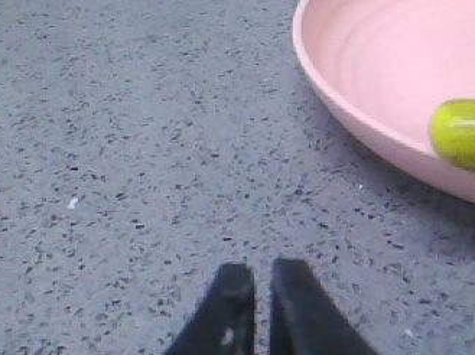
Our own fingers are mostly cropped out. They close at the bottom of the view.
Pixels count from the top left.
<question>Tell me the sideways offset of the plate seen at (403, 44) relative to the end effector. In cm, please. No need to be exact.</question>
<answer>6 centimeters to the right</answer>
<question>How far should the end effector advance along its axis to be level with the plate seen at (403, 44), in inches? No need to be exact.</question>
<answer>around 7 inches</answer>
